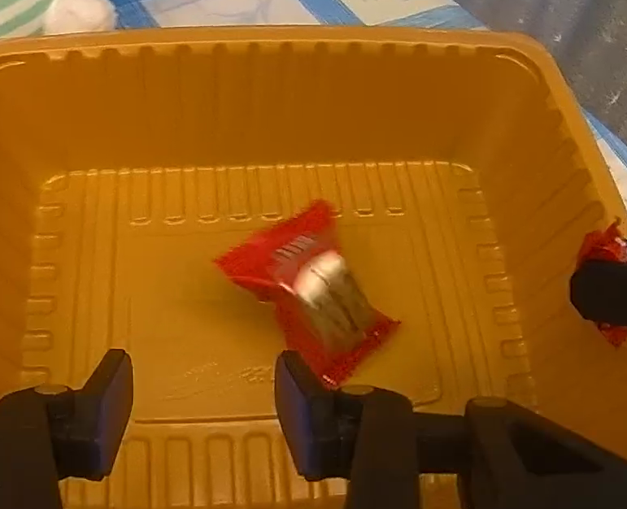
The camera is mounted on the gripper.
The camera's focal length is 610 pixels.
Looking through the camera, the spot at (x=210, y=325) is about 0.245 meters away.
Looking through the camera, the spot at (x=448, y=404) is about 0.243 meters away.
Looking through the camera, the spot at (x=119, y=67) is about 0.237 meters away.
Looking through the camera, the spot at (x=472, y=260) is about 0.280 meters away.
